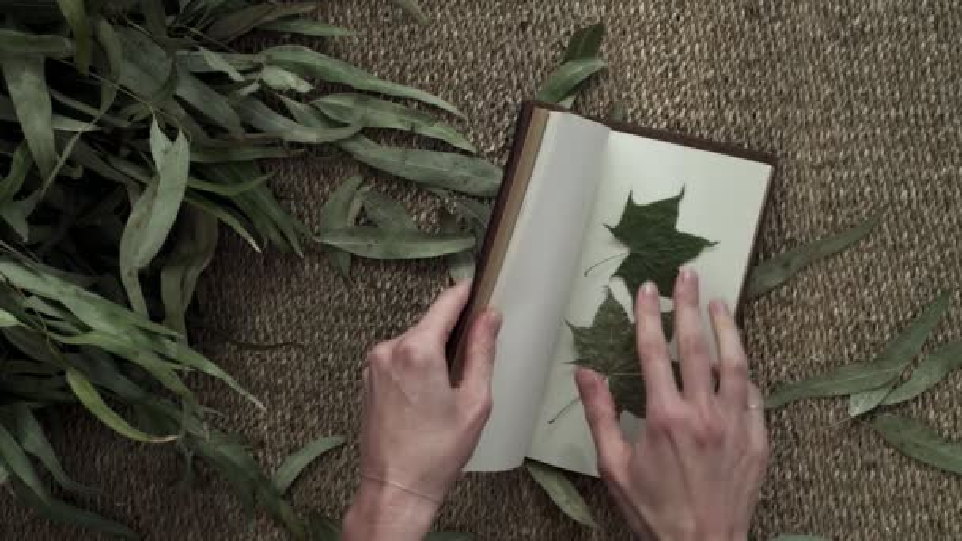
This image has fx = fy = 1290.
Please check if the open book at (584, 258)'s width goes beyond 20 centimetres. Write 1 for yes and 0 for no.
0

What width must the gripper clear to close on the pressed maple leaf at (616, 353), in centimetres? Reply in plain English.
The width of the pressed maple leaf at (616, 353) is 7.3 centimetres.

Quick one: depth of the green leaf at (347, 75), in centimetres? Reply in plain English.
From the viewpoint of this photo, the green leaf at (347, 75) is 81.8 centimetres away.

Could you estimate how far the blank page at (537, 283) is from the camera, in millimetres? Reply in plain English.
In this image, the depth of the blank page at (537, 283) is roughly 780 millimetres.

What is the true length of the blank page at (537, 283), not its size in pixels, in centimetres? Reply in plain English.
In the real world, the longest dimension of the blank page at (537, 283) is about 21.9 centimetres.

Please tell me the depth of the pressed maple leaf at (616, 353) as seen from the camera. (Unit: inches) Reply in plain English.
The pressed maple leaf at (616, 353) sits 31.7 inches from the camera.

